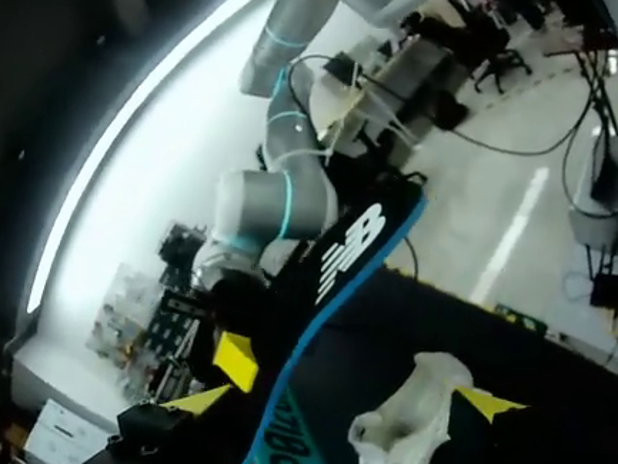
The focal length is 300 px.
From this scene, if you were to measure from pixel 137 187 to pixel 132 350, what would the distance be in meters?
1.755

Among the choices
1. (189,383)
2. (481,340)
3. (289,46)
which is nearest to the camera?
(481,340)

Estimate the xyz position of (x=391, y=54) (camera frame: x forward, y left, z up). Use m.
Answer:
(3.055, -0.893, 2.146)

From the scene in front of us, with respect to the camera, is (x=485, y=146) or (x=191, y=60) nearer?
(x=485, y=146)

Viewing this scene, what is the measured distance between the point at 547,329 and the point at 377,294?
2.657 ft

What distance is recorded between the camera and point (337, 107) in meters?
3.260

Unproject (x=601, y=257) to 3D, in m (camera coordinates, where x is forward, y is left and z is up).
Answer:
(0.675, -1.004, -0.041)

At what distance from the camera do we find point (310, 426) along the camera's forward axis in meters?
0.545

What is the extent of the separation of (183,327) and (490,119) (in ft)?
10.861

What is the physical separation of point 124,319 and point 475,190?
3490mm

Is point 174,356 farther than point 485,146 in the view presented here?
Yes

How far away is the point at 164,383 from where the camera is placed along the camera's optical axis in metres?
2.546

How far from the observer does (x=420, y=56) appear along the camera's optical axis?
133.37 inches

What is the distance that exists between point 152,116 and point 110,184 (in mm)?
820

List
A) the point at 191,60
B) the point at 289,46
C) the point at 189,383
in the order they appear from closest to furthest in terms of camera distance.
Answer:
the point at 289,46, the point at 189,383, the point at 191,60

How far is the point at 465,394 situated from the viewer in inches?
3.08

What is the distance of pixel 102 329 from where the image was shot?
273.2 cm

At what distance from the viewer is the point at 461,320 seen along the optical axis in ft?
1.403

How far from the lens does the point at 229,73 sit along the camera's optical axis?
9.523 ft

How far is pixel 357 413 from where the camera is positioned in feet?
1.553

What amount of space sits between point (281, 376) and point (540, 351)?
0.353 m

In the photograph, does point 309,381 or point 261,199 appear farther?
point 309,381

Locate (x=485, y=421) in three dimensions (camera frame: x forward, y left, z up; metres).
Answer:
(0.060, -0.048, -0.051)
